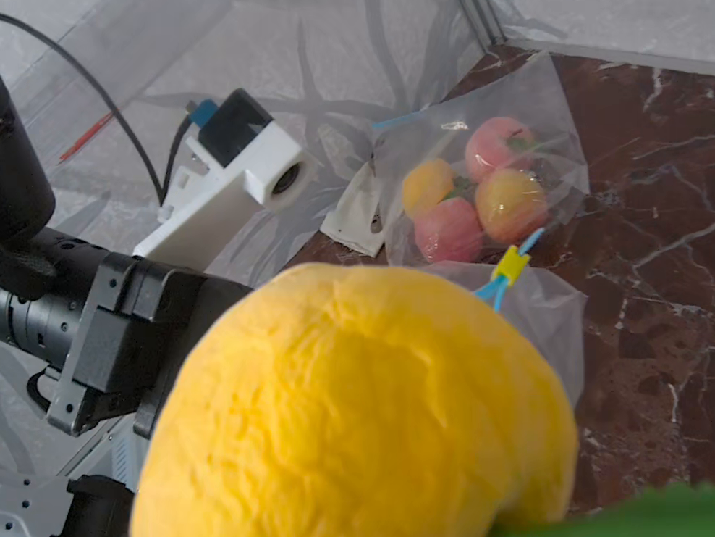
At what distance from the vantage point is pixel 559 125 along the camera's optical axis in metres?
0.51

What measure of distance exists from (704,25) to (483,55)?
353mm

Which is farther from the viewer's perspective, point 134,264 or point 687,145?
point 687,145

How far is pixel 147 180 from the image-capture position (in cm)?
68.7

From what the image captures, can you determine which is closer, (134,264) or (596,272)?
(134,264)

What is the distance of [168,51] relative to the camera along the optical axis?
0.62 m

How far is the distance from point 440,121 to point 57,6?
1.651ft

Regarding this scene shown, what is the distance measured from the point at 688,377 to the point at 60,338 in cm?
40.7

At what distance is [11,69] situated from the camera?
1.864 ft

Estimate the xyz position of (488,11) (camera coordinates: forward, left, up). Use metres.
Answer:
(0.753, -0.206, 0.377)

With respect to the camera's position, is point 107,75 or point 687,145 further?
point 107,75

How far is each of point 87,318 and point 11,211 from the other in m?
0.06

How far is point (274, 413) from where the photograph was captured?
0.06 metres

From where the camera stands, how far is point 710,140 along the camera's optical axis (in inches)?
18.14

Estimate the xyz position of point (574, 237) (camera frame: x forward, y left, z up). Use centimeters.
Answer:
(49.0, -21.6, 3.0)

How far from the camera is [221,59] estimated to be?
0.66 m

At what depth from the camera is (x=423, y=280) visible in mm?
74

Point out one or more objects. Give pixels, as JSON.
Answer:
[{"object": "yellow peach", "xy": [347, 466]}]
